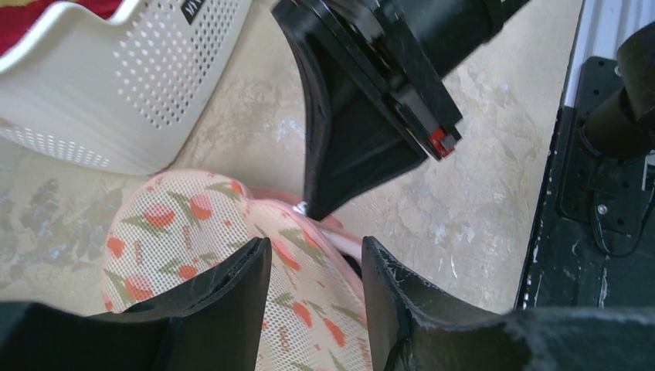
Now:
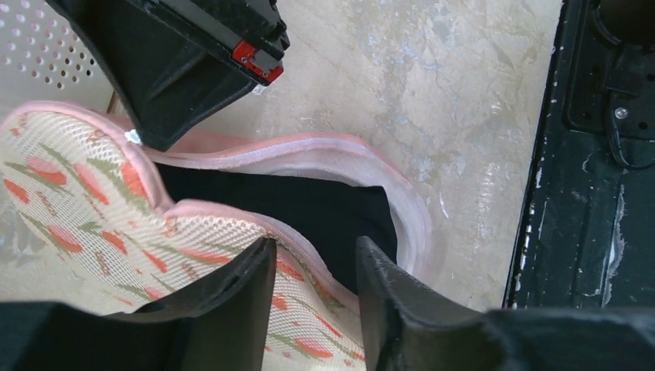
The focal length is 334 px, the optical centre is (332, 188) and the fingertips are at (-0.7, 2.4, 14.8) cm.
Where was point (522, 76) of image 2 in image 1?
[524, 169]
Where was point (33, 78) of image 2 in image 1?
[145, 118]
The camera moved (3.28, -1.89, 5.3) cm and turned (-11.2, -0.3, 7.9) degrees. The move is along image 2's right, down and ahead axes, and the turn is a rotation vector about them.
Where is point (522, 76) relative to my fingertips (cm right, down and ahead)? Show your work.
Match in image 1: (524, 169)
Lens distortion: small
Corrected for the turn = (524, 169) rotated by (11.2, 0.3, -7.9) degrees = (525, 74)
Parallax in x = 525 - 522 = 3 px, too small to triangulate
Depth ≈ 28.4 cm
Right of the camera ≈ 16.4 cm
Down from the camera ≈ -9.7 cm
Offset = (right, down, depth) - fingertips = (16.4, -9.7, 28.4) - (-0.7, 2.4, 14.8) = (17.1, -12.1, 13.6) cm
Is that point where the fingertips would close? no
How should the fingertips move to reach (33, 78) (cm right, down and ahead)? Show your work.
Match in image 1: (145, 118)
Lens distortion: small
Corrected for the turn = (145, 118) rotated by (11.2, 0.3, -7.9) degrees = (124, 75)
Parallax in x = 124 - 33 = 91 px
Pixels from centre = 124 - 332 = -208 px
Depth = (focal length * move right - pixels from centre * move ahead) / parallax = (334 * 3.28 - (-208) * 5.3) / 91 = (1095.52 - (-1102.4)) / 91 = 2197.92 / 91 = 24.2 cm
Right of the camera ≈ -21.9 cm
Down from the camera ≈ -8.1 cm
Offset = (right, down, depth) - fingertips = (-21.9, -8.1, 24.2) - (-0.7, 2.4, 14.8) = (-21.2, -10.5, 9.4) cm
Is that point where the fingertips would close? no
